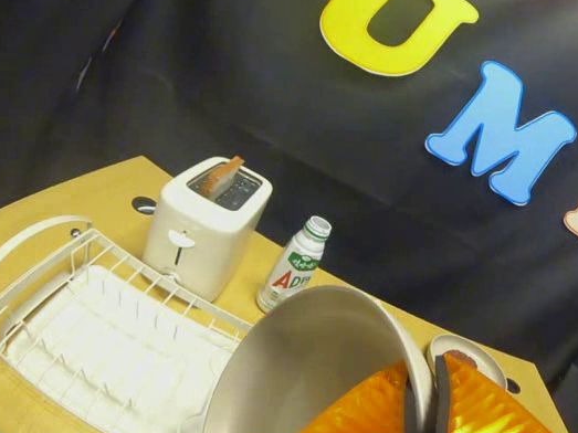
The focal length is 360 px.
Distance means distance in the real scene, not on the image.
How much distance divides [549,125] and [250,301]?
0.820m

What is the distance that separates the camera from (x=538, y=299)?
81.2 centimetres

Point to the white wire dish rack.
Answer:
(104, 337)

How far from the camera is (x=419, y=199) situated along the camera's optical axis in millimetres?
809

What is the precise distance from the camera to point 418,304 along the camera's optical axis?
0.885m

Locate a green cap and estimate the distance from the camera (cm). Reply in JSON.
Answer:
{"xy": [317, 229], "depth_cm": 47.9}

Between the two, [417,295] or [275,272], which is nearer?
[275,272]

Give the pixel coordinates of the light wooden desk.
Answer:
[38, 424]

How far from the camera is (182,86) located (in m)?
0.804

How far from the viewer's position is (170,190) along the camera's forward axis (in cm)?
44.3

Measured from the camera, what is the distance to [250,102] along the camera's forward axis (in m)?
0.800

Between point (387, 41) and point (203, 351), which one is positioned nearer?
point (203, 351)

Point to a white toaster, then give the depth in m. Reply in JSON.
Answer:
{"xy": [207, 225], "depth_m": 0.426}

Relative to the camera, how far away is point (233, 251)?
0.480 meters

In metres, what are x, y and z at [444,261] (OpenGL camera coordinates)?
(0.386, -0.132, -0.842)

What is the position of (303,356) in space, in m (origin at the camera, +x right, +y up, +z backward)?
(0.003, -0.101, -0.218)

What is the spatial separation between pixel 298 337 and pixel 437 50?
78.1 cm

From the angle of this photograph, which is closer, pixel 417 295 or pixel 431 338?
pixel 431 338

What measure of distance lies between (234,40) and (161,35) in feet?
0.675

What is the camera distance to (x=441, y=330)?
68.8 cm

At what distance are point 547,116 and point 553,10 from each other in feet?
1.150
